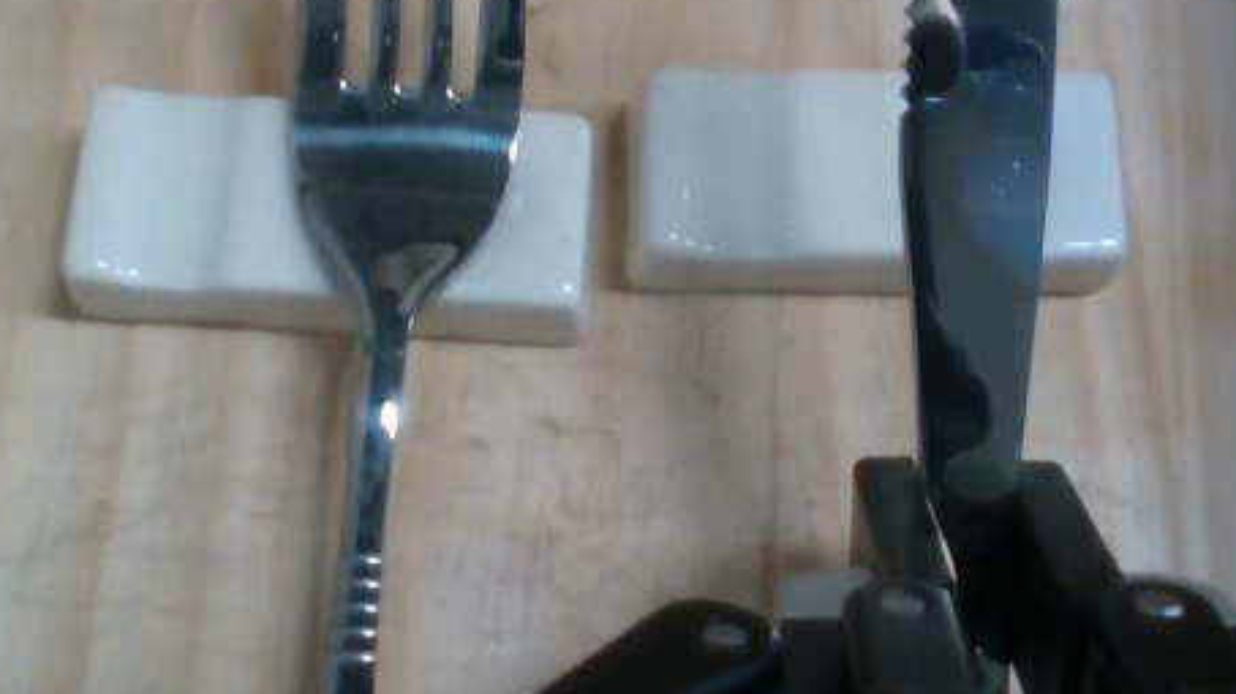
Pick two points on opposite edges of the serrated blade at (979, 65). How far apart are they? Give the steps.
Physical size ~ 1.5 cm
Edges: (910, 62), (1052, 69)
Size in the image = sqrt((1052 - 910)**2 + (69 - 62)**2) = 142 px
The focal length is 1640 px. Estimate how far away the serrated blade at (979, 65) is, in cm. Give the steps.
Depth = focal length * physical size / size in the image = 1640 * 1.5 / 142 = 17.3 cm
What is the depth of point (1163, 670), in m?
0.127
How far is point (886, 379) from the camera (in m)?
0.255
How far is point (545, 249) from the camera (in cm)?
24.0
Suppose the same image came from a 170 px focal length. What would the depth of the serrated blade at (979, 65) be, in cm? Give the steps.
Depth = focal length * physical size / size in the image = 170 * 1.5 / 142 = 1.8 cm
